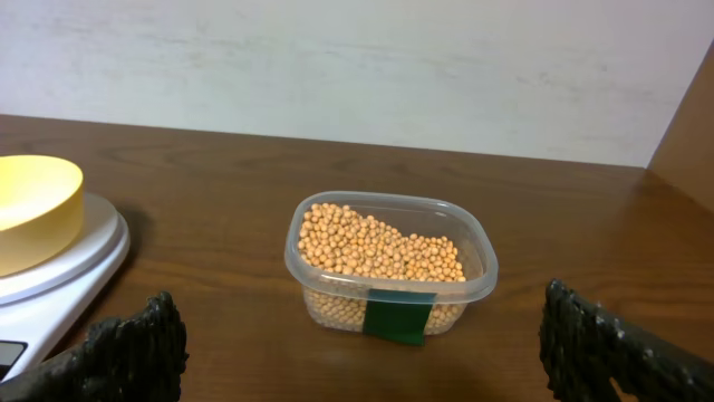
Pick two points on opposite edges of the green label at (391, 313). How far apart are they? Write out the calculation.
Real size ≈ 4.7 cm
Edge pixels: (366, 309), (426, 320)
Size in the image = √((426 − 366)² + (320 − 309)²) = 61 px
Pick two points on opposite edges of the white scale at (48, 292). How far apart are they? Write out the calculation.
Real size ≈ 5.0 cm
Edge pixels: (27, 269), (80, 313)
Size in the image = √((80 − 27)² + (313 − 269)²) = 69 px
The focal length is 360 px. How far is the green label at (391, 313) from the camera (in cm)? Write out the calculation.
Depth = focal length × real size / size in the image = 360 × 4.7 / 61 = 27.7 cm
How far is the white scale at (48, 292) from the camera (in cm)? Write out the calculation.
Depth = focal length × real size / size in the image = 360 × 5.0 / 69 = 26.1 cm
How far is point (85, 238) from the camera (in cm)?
30.0
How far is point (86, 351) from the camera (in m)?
0.07
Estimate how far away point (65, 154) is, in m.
0.50
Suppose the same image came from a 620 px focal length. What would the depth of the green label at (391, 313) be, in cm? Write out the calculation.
Depth = focal length × real size / size in the image = 620 × 4.7 / 61 = 47.8 cm
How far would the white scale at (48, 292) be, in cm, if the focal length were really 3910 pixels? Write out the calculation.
Depth = focal length × real size / size in the image = 3910 × 5.0 / 69 = 283.3 cm
